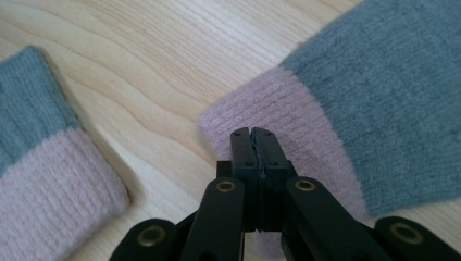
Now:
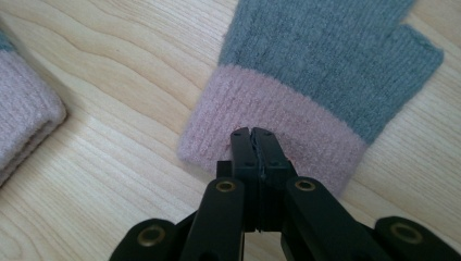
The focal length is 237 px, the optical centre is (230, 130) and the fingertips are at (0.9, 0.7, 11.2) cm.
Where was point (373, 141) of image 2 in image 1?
out of view
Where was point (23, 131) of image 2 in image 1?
[87, 227]
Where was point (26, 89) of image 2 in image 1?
[93, 179]
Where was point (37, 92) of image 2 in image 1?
[104, 183]
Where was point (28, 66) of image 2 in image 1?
[94, 147]
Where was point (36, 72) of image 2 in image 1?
[101, 153]
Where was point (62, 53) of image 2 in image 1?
[127, 130]
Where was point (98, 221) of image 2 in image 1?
out of view
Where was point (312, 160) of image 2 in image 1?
out of view
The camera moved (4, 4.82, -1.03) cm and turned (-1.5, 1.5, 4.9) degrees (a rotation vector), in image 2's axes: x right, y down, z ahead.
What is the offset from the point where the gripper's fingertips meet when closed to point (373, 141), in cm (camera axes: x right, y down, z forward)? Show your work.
Same point in image 1: out of view, so can't triangulate
Depth ≈ 11.9 cm
Right of the camera = (x − centre x) × depth / focal length = (373 − 230) × 11.9 / 237 = 7.2 cm
Down from the camera = (y − centre y) × depth / focal length = (141 − 130) × 11.9 / 237 = 0.6 cm
From the fingertips = (right, down, depth) − fingertips = (7.2, 0.6, 11.9) − (0.9, 0.7, 11.2) = (6.3, -0.1, 0.7) cm
Between the fingers? no
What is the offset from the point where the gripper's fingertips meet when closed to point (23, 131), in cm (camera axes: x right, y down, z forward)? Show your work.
Same point in image 1: (87, 227)
Lens distortion: small
Corrected for the turn = (87, 227) rotated by (1.5, -1.5, -4.9) degrees = (89, 233)
Disparity in y = 233 − 131 = 102 px
Pixels from centre = 233 − 130 = 103 px
Depth = (focal length × move down − pixels from centre × move ahead) / disparity = (237 × 4.82 − 103 × (-1.03)) / 102 = (1142.34 − (-106.09)) / 102 = 1248.43 / 102 = 12.2 cm
Right of the camera = (x − centre x) × depth / focal length = (23 − 230) × 12.2 / 237 = -10.7 cm
Down from the camera = (y − centre y) × depth / focal length = (131 − 130) × 12.2 / 237 = 0.1 cm
From the fingertips = (right, down, depth) − fingertips = (-10.7, 0.1, 12.2) − (0.9, 0.7, 11.2) = (-11.6, -0.6, 1.0) cm
Between the fingers? no
